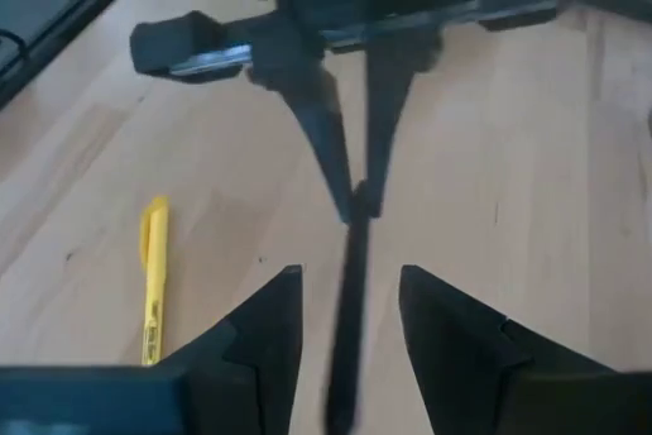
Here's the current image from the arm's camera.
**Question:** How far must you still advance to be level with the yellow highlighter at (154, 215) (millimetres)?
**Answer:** Still 164 millimetres.

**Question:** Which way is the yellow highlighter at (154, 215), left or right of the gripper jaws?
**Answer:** Left, no doubt.

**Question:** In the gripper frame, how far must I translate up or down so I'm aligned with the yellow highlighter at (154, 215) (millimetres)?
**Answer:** The gripper should go 34 millimetres down.

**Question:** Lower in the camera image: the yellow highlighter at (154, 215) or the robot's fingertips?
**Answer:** In the camera image, the robot's fingertips appear lower than the yellow highlighter at (154, 215).

